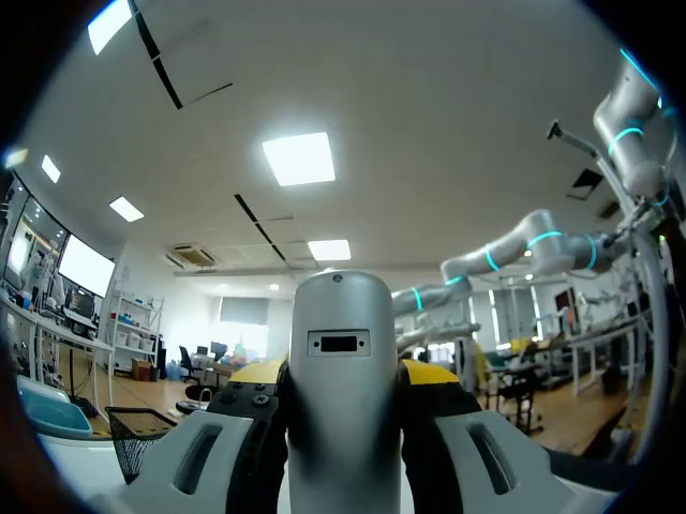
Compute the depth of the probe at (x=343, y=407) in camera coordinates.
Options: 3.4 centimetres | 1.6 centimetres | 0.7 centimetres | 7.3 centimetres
7.3 centimetres
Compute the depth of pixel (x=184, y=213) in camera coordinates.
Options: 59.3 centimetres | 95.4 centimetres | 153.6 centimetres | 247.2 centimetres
247.2 centimetres
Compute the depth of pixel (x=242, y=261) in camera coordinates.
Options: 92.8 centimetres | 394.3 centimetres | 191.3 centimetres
394.3 centimetres
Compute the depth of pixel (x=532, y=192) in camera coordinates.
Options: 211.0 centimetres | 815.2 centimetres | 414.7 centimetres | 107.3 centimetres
211.0 centimetres
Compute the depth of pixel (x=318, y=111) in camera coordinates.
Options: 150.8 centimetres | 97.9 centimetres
150.8 centimetres
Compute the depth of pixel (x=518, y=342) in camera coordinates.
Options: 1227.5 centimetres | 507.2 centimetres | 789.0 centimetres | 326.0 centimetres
326.0 centimetres
